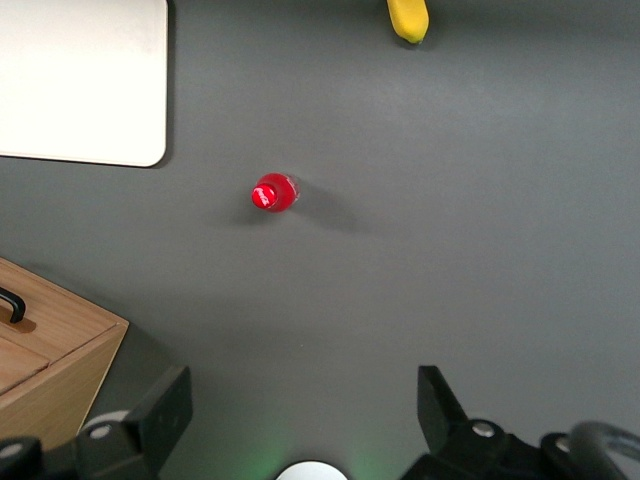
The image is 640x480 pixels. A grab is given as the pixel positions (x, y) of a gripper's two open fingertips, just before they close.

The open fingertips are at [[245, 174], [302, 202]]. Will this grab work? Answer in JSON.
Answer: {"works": true}

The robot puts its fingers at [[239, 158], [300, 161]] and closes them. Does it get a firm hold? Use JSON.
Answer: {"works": false, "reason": "misses"}

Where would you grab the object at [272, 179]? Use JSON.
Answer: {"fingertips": [[239, 194], [300, 195]]}

